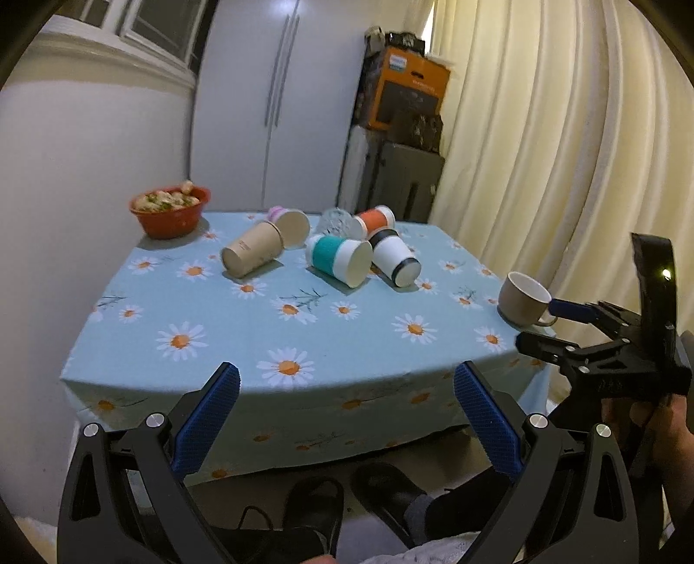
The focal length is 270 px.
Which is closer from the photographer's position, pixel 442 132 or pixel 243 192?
pixel 442 132

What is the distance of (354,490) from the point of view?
0.485 m

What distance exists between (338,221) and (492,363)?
1.170ft

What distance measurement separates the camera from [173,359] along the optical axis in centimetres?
23.9

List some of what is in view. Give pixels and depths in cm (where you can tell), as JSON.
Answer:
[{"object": "table", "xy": [304, 382], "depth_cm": 25.9}, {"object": "beige mug", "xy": [523, 297], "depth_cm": 38.2}, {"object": "clear glass", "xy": [336, 221]}]

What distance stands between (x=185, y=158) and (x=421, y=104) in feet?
4.776

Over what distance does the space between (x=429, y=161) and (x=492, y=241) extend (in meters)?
0.539

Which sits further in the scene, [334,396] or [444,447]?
[444,447]

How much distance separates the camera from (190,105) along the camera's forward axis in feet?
3.625

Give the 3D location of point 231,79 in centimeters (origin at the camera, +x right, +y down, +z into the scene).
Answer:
(-68.5, -124.1, 110.1)

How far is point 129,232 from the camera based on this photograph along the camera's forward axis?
749 mm

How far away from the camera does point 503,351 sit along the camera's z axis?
35.3 cm

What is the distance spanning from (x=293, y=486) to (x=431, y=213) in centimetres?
142.4

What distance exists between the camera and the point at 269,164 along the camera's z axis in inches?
59.04

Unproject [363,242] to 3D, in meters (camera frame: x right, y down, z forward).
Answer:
(0.023, -0.072, 0.397)

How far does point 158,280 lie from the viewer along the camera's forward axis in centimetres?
33.9

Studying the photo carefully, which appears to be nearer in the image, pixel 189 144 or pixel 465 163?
pixel 465 163

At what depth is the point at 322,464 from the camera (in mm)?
533
